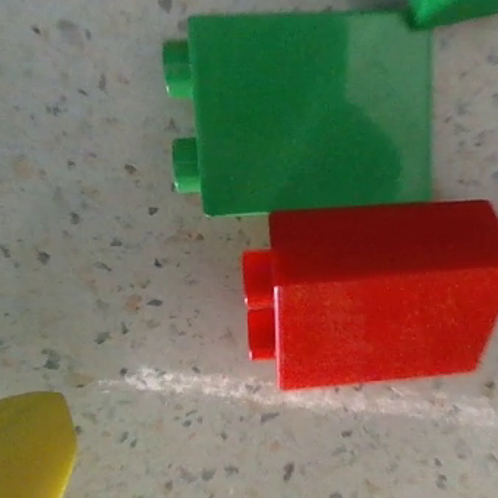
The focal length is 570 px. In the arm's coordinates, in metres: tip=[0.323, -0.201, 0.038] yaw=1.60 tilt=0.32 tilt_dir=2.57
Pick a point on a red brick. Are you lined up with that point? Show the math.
Red brick: at (381, 295)
Going straight down, the gripper lands at: (328, 398)
Error right in the image ≈ 0.007 m
Error up in the image ≈ 0.023 m
Image right, in the arm's axes = (cos(yaw), sin(yaw)) = (cos(1.60), sin(1.60)) = (-0.029, 1.000)
Image up, in the arm's axes = (-sin(yaw), cos(yaw)) = (-1.000, -0.029)
Move = error right * image right + error up * image up = 0.007 * (-0.029, 1.000) + 0.023 * (-1.000, -0.029) = (-0.023, 0.006) m
New position = tip + move = (0.323, -0.201) + (-0.023, 0.006) = (0.300, -0.195) m
Length of the move = sqrt((-0.023)^2 + 0.006^2) = 0.024 m
Lined up (within 0.02 m)? 0.024 >= 0.02, so no
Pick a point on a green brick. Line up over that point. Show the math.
Green brick: at (300, 132)
Going straight down, the gripper lands at: (328, 398)
Error right in the image ≈ -0.005 m
Error up in the image ≈ 0.046 m
Image right, in the arm's axes = (cos(yaw), sin(yaw)) = (cos(1.60), sin(1.60)) = (-0.029, 1.000)
Image up, in the arm's axes = (-sin(yaw), cos(yaw)) = (-1.000, -0.029)
Move = error right * image right + error up * image up = -0.005 * (-0.029, 1.000) + 0.046 * (-1.000, -0.029) = (-0.046, -0.006) m
New position = tip + move = (0.323, -0.201) + (-0.046, -0.006) = (0.277, -0.207) m
Length of the move = sqrt((-0.046)^2 + (-0.006)^2) = 0.046 m
Lined up already (within 0.02 m)? 0.046 >= 0.02, so no
